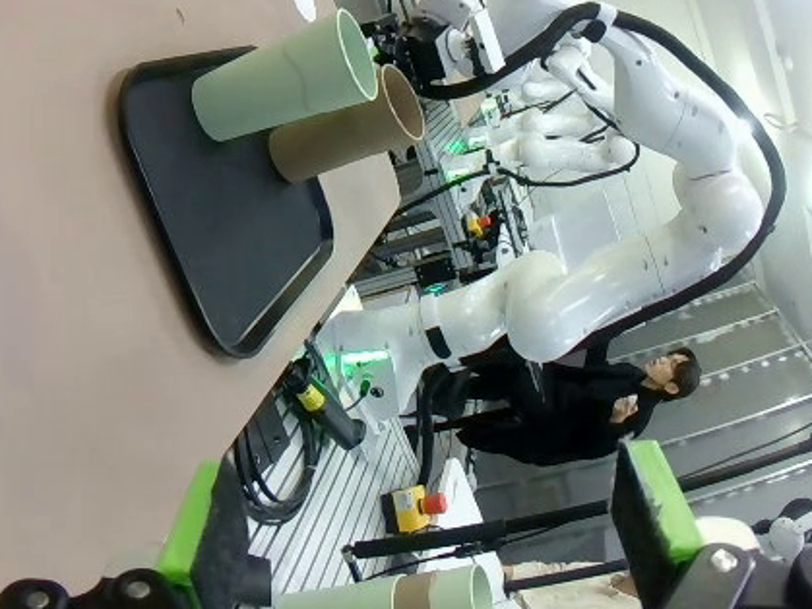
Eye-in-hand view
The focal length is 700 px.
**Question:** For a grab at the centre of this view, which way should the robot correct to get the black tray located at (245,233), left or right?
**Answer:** left

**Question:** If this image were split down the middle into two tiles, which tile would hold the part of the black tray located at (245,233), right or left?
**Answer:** left

